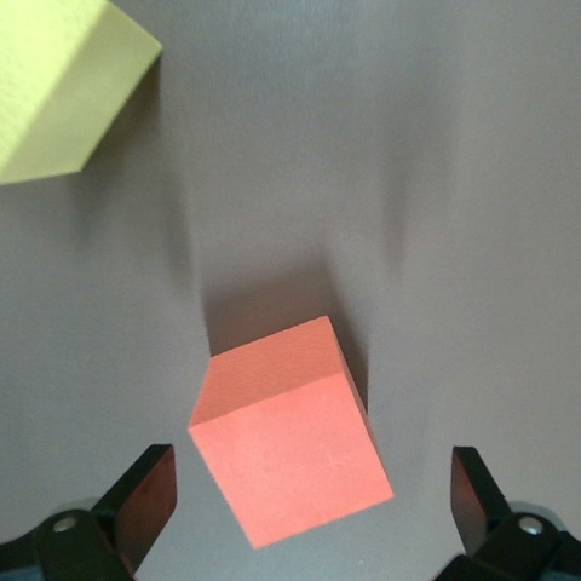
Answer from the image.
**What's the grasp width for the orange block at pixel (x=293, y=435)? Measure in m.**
The orange block at pixel (x=293, y=435): about 0.062 m.

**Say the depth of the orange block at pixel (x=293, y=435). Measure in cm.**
I'd estimate 17.2 cm.

